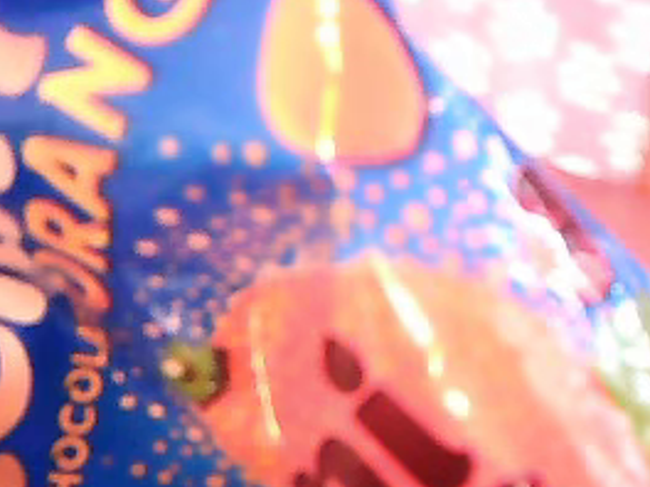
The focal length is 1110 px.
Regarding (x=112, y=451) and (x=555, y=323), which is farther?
(x=112, y=451)

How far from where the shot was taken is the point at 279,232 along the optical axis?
3.84 inches

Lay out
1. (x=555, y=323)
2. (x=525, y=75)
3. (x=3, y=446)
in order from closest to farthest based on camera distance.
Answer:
1. (x=555, y=323)
2. (x=3, y=446)
3. (x=525, y=75)

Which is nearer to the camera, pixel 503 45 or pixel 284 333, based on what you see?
pixel 284 333

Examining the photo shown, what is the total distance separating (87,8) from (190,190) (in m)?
0.019

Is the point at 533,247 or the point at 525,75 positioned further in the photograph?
the point at 525,75

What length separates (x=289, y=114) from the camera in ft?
0.317

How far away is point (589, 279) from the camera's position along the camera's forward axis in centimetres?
10.1

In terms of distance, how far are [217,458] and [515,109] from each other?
22.68 inches

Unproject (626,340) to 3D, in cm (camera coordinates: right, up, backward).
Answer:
(2.7, -0.9, -9.9)

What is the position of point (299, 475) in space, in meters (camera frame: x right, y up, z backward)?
(-0.002, -0.021, -0.099)

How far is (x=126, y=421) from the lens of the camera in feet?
0.384

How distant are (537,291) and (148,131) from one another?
3.7 cm

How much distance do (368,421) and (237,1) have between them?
0.038 metres

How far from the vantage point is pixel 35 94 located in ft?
0.334

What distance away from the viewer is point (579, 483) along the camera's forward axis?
0.088 metres

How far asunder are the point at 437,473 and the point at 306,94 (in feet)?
0.112

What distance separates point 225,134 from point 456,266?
2.3 cm

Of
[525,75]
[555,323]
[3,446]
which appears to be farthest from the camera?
[525,75]

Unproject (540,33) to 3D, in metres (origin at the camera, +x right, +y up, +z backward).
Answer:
(0.124, 0.120, -0.649)

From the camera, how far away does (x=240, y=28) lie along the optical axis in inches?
3.89

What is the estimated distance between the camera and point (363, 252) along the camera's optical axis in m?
0.095

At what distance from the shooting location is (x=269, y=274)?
0.099 meters
